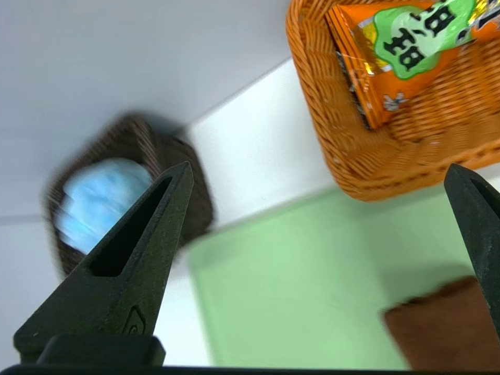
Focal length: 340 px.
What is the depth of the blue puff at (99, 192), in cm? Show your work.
Real span ≈ 14.4 cm
Opposite edges: (60, 236), (129, 160)
Span in pixels = sqrt((129 - 60)^2 + (236 - 160)^2) = 103 px
Distance from the camera = focal length * real span / span in pixels = 340 * 14.4 / 103 = 47.5 cm
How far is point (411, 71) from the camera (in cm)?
28.1
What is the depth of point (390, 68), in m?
0.28
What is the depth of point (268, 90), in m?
0.43
